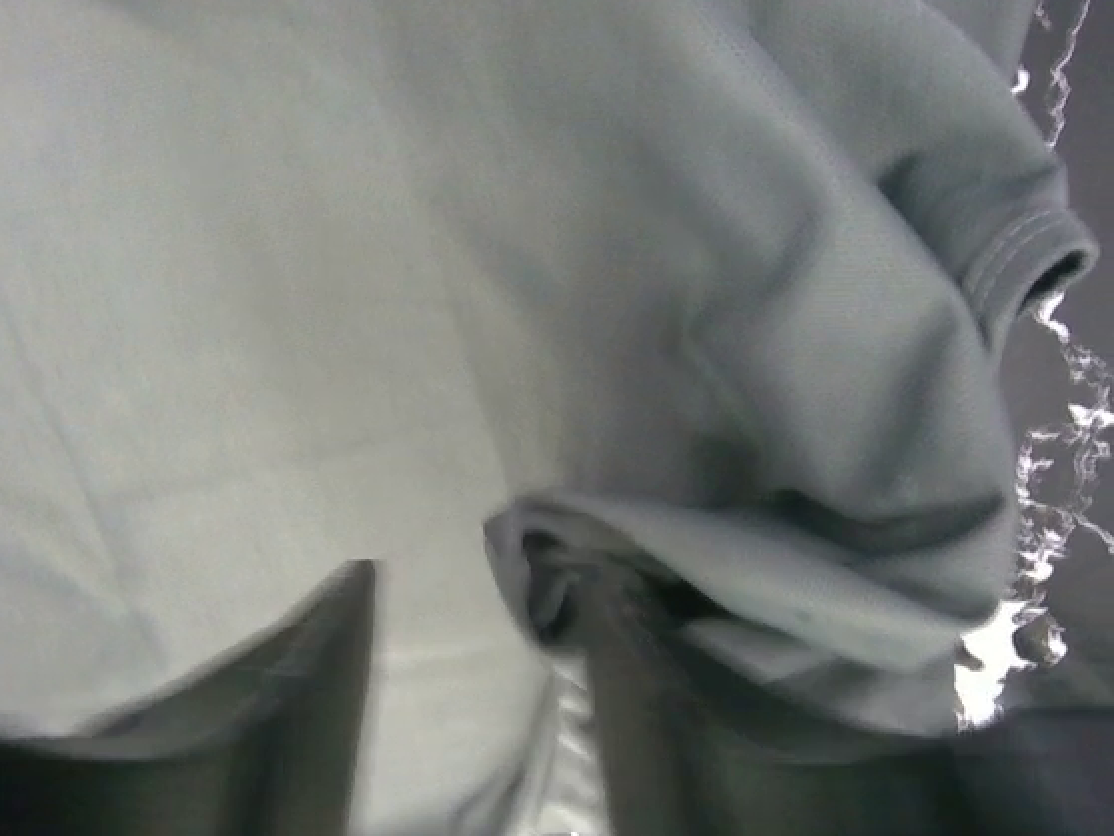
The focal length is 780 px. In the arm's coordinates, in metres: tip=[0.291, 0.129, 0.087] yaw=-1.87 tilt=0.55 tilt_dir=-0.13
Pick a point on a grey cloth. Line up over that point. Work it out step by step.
Grey cloth: at (238, 294)
Spot straight below the gripper: (505, 460)
Error right in the picture ≈ -0.073 m
Error up in the picture ≈ 0.047 m
Picture right, in the arm's axes = (cos(yaw), sin(yaw)) = (cos(-1.87), sin(-1.87)) = (-0.295, -0.956)
Picture up, in the arm's axes = (-sin(yaw), cos(yaw)) = (0.956, -0.295)
Move = error right × picture right + error up × picture up = -0.073 × (-0.295, -0.956) + 0.047 × (0.956, -0.295) = (0.066, 0.056) m
New position = tip + move = (0.291, 0.129) + (0.066, 0.056) = (0.357, 0.185) m
Distance to move = √(0.066² + 0.056²) = 0.087 m
Lined up already (within 0.02 m)? 0.087 ≥ 0.02, so no
